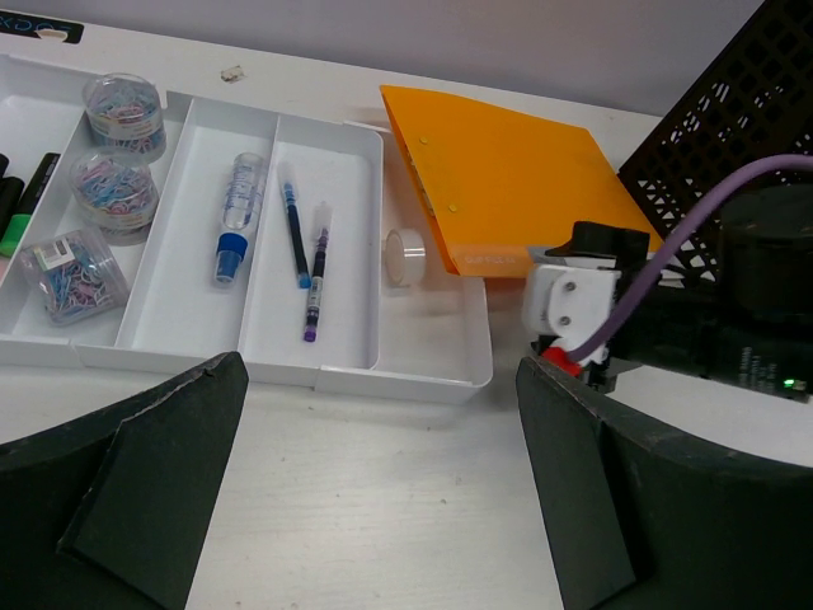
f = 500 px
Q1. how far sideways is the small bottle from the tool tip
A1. From here, 12.8 centimeters to the left.

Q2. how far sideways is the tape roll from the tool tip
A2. From here, 1.1 centimeters to the right.

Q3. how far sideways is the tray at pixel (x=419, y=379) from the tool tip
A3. From here, 2.1 centimeters to the right.

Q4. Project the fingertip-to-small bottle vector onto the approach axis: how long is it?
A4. Roughly 24.0 centimeters ahead of the tips.

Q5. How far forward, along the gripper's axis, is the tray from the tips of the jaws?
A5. The tray is 11.3 centimeters ahead.

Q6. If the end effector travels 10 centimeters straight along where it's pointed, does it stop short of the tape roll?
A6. Yes.

